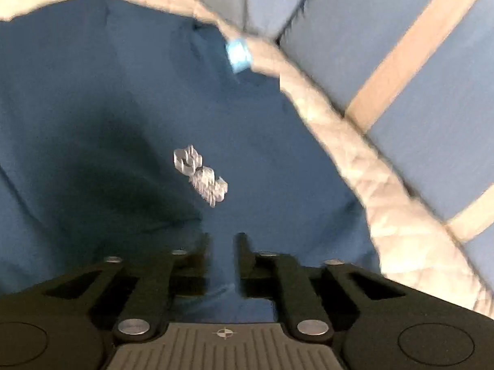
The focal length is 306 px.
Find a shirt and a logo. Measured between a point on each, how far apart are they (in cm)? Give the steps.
Shirt: at (65, 127), depth ≈ 26.0 cm
Logo: at (201, 176), depth ≈ 28.4 cm
Gap in the image plane ≈ 13.8 cm
Depth gap = 28.4 − 26.0 = 2.4 cm
Straight-line distance = √(gap in the image plane² + depth gap²) = √(13.8² + 2.4²) = 14.0 cm
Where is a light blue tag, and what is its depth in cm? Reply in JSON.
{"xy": [238, 54], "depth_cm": 38.8}
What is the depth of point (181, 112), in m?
0.321
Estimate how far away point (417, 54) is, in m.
0.302
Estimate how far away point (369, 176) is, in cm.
36.4
